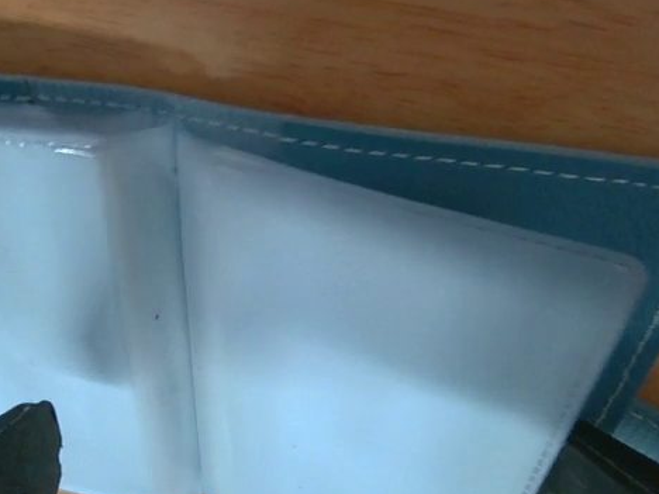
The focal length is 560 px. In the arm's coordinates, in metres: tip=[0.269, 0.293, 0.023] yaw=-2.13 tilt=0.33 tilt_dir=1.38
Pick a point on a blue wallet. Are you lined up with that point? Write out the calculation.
Blue wallet: pixel (369, 324)
Where the gripper would land: (290, 422)
Error right in the picture ~ 0.012 m
Error up in the picture ~ 0.026 m
Picture right, in the arm's axes = (cos(yaw), sin(yaw)) = (cos(-2.13), sin(-2.13)) = (-0.531, -0.848)
Picture up, in the arm's axes = (-sin(yaw), cos(yaw)) = (0.848, -0.531)
Move = error right * picture right + error up * picture up = 0.012 * (-0.531, -0.848) + 0.026 * (0.848, -0.531) = (0.016, -0.024) m
Target = tip + move = (0.269, 0.293) + (0.016, -0.024) = (0.285, 0.269) m
Distance to move = sqrt(0.016**2 + (-0.024)**2) = 0.029 m
Lined up (within 0.02 m)? 0.029 >= 0.02, so no
